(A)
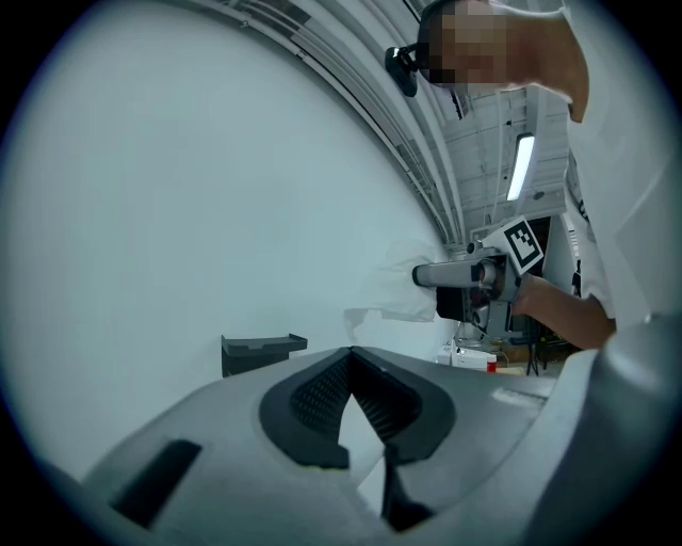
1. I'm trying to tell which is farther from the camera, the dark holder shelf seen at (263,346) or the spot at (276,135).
The spot at (276,135)
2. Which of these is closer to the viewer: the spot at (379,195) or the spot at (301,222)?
The spot at (301,222)
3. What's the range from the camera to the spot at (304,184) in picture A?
About 20.8 in
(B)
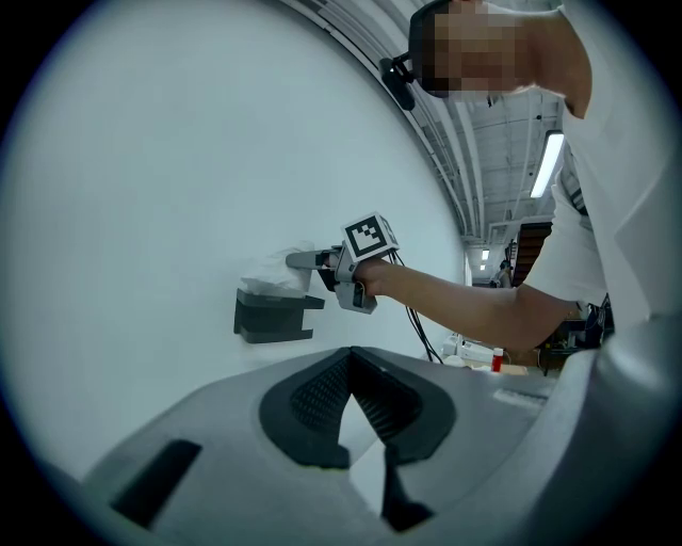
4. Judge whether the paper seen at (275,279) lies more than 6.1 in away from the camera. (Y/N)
Y
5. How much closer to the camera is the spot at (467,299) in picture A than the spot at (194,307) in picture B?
1.3 in
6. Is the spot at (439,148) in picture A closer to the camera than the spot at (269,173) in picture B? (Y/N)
N
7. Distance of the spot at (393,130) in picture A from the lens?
About 43.3 in
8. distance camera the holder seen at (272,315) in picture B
About 13.0 in
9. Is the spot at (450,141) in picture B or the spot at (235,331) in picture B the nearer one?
The spot at (235,331) in picture B
